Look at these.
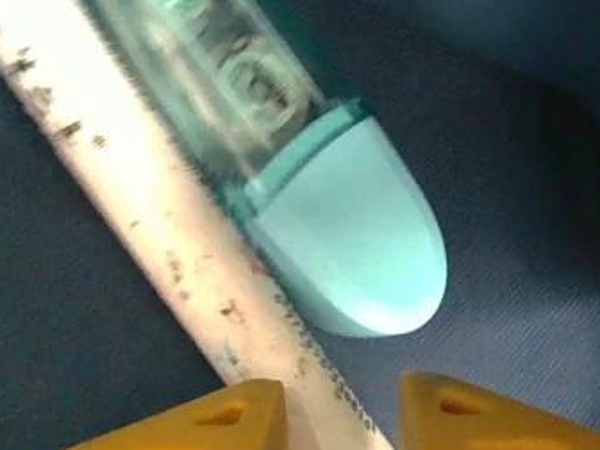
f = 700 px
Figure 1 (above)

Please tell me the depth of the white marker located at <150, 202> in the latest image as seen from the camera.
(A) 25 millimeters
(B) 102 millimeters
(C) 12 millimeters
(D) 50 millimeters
(B)
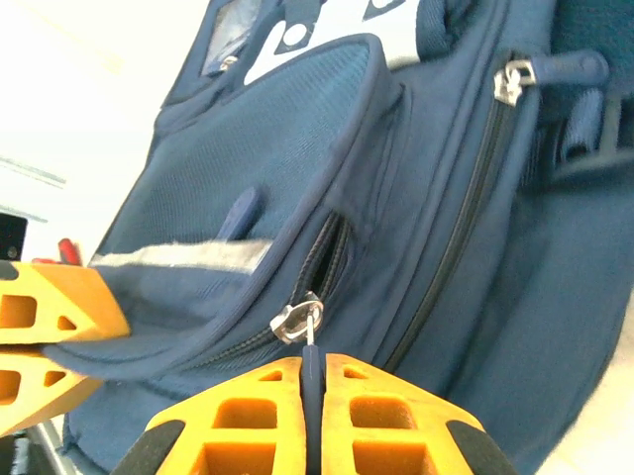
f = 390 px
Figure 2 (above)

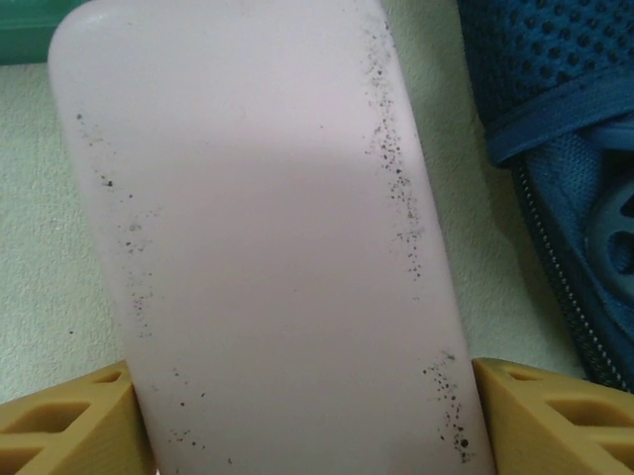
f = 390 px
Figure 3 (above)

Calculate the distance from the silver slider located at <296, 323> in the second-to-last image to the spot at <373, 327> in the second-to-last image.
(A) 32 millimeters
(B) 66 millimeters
(A)
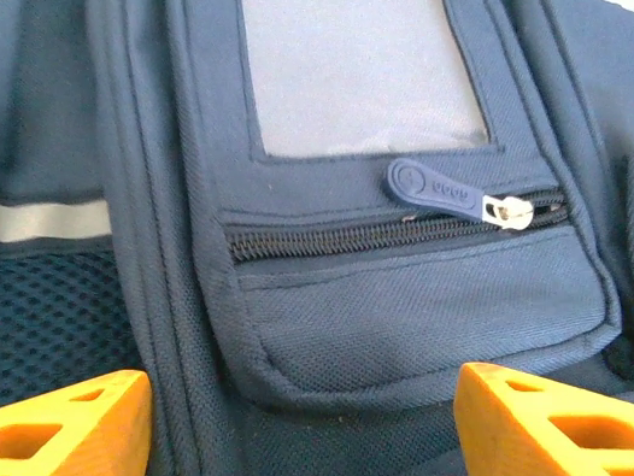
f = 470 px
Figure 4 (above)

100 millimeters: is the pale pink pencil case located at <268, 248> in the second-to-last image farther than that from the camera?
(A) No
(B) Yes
(A)
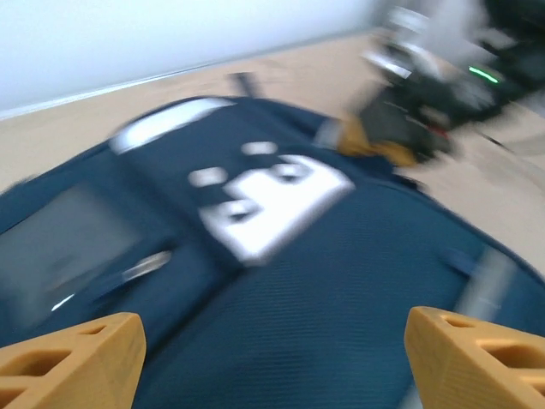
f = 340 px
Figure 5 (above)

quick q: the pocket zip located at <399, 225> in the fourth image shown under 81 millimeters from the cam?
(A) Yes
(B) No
(B)
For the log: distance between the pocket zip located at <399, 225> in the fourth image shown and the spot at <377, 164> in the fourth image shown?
18 millimeters
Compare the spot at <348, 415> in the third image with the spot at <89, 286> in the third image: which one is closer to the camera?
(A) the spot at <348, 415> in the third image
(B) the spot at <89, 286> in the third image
(A)
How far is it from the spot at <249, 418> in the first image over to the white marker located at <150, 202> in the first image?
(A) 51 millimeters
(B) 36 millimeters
(B)
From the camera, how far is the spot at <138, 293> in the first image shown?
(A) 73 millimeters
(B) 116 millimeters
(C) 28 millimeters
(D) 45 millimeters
(B)
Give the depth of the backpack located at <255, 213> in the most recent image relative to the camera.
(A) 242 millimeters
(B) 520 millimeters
(A)
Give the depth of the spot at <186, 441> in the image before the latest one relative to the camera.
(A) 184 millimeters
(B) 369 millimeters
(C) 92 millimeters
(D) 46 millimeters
(C)
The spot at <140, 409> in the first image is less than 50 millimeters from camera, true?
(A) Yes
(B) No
(B)
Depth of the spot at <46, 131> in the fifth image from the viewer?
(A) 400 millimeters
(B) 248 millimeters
(A)
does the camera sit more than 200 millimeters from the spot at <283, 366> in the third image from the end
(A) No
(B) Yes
(A)
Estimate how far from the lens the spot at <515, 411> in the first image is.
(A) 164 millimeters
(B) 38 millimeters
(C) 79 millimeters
(C)
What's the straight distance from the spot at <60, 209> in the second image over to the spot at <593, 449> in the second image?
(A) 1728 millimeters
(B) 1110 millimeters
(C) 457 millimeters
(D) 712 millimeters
(D)
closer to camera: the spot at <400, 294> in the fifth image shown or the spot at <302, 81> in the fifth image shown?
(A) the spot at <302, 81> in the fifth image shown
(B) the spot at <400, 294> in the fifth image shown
(B)
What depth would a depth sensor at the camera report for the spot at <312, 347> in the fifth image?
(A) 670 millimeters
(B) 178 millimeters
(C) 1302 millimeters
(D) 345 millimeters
(B)
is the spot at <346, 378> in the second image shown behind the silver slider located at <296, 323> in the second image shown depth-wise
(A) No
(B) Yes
(A)
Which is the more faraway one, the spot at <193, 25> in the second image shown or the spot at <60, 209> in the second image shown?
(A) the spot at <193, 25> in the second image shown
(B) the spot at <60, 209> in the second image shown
(B)
